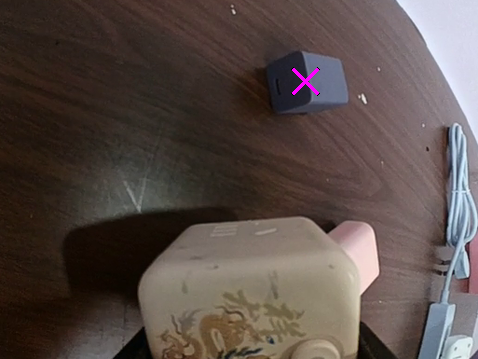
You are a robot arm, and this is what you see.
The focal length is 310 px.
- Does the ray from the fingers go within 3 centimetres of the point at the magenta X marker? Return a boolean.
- false
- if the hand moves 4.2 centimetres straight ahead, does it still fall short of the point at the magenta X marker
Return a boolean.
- true
